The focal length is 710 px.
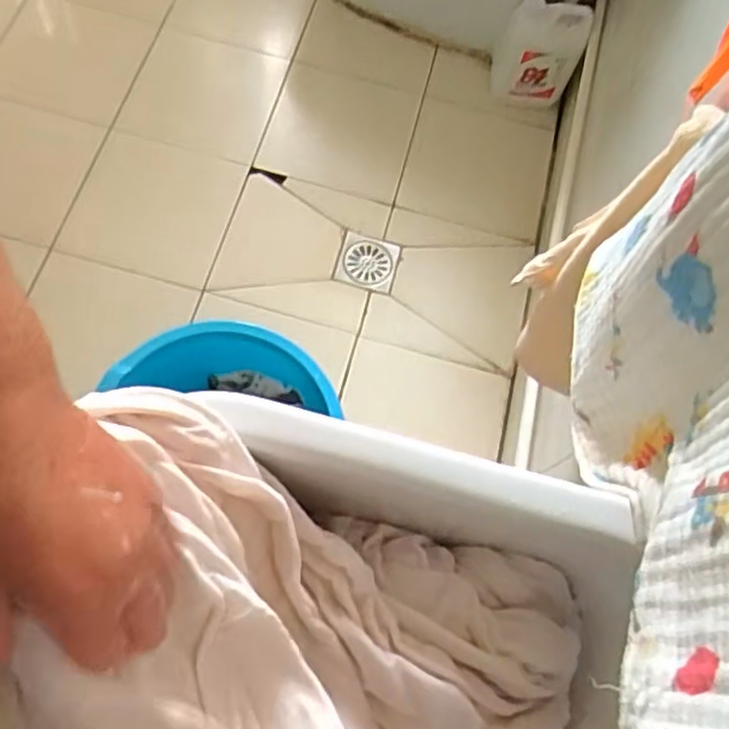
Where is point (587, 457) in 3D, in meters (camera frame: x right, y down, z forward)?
(0.166, 0.069, 0.531)

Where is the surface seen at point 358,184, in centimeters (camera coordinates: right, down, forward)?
(-1.2, -36.5, 142.0)

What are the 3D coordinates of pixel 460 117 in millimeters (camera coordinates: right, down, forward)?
(209, -540, 1539)

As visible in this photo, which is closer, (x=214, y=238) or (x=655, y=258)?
(x=655, y=258)

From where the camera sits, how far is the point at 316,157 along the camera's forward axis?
1431 millimetres

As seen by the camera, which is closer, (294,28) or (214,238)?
(214,238)

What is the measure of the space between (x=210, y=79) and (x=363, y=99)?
0.367 meters

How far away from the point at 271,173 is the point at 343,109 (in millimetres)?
230

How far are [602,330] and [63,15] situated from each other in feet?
5.197

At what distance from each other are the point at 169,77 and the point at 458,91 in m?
0.664

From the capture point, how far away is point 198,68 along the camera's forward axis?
1.586 meters

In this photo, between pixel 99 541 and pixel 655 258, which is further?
pixel 655 258

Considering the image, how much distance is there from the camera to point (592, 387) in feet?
1.758

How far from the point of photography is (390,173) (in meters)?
1.446

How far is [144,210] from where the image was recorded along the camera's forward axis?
4.954 ft

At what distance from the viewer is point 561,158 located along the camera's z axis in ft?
4.871

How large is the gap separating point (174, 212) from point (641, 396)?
1.225 metres

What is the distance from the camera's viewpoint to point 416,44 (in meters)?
1.591

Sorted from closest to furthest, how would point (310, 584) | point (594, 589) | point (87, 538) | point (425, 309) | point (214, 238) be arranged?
point (87, 538) < point (310, 584) < point (594, 589) < point (425, 309) < point (214, 238)

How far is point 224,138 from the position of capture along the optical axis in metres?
1.655

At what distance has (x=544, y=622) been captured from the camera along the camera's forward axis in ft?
1.631

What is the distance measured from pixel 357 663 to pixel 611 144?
1270 mm

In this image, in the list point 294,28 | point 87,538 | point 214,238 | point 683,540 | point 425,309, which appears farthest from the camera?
point 294,28
